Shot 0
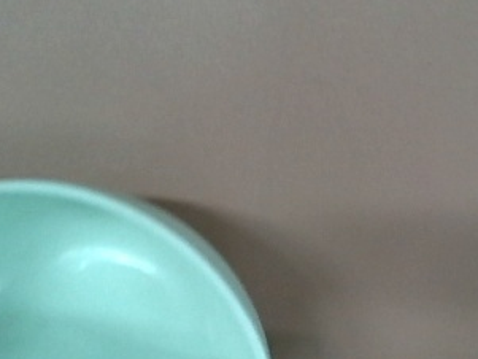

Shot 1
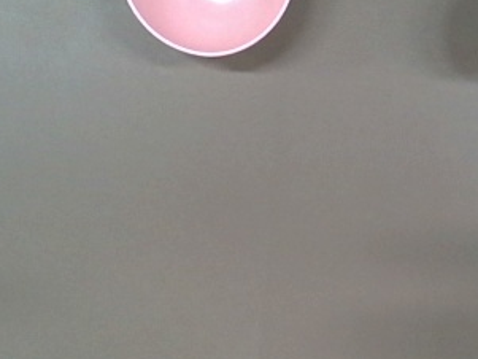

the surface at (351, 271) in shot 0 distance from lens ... 8.6 in.
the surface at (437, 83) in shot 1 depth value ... 20.8 in.
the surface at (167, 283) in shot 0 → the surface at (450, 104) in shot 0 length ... 4.6 in.
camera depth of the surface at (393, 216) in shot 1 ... 21.7 in.
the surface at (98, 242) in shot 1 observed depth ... 22.8 in.
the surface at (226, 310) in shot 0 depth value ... 8.5 in.
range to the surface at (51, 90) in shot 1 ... 22.1 in.
